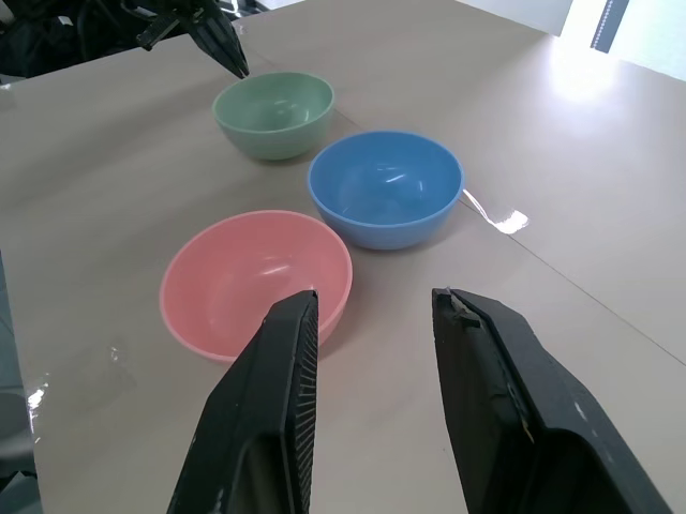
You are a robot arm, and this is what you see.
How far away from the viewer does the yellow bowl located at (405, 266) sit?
No yellow bowl in view.
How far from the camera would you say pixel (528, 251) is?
Around 36.8 centimetres.
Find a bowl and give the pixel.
(273, 107)
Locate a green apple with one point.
Not in view.
